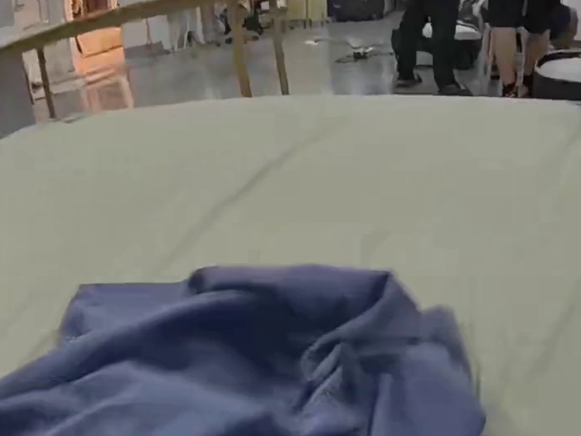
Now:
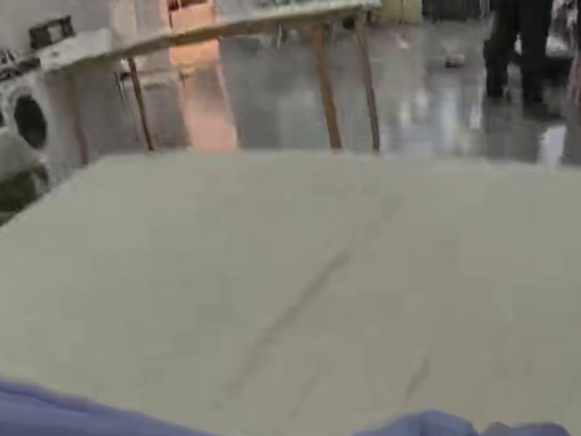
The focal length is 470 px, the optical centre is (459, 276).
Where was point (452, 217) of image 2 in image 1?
[386, 131]
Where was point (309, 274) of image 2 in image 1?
[241, 179]
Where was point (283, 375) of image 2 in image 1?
[219, 255]
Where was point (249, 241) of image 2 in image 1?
[174, 165]
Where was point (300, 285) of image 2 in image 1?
[231, 188]
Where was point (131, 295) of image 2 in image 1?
[46, 221]
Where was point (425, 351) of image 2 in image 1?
[376, 221]
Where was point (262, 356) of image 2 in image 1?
[193, 243]
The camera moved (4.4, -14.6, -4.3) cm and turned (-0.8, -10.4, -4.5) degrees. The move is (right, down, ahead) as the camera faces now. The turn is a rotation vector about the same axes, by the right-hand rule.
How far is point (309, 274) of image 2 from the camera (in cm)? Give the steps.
Match in image 1: (241, 179)
Lens distortion: too large to triangulate
Depth by eye ≈ 63.0 cm
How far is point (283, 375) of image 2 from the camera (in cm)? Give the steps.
Match in image 1: (219, 255)
Lens distortion: too large to triangulate
Depth by eye ≈ 47.6 cm
